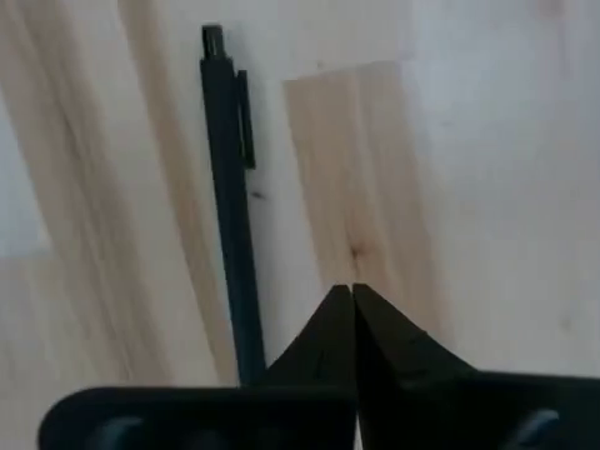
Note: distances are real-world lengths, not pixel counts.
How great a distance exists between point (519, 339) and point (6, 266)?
187mm

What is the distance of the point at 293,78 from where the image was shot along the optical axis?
127 millimetres

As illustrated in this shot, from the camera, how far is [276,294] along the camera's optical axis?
0.473 feet

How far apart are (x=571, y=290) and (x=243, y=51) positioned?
140 mm

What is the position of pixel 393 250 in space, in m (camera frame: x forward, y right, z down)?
(0.140, 0.032, 0.009)

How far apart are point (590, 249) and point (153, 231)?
0.152 meters

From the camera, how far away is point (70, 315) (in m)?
0.147

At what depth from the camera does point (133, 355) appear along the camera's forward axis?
151mm

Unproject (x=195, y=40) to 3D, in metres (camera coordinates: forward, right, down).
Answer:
(0.124, -0.032, -0.057)

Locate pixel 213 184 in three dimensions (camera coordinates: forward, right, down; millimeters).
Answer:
(135, -29, -13)

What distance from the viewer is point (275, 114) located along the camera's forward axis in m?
0.130

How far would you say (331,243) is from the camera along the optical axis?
140 mm

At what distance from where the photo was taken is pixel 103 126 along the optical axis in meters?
0.131

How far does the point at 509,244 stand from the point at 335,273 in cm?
6.1

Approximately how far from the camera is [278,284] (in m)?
0.143

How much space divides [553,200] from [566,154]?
0.016 metres

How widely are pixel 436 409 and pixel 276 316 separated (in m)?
0.100

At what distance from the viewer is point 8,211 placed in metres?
0.138
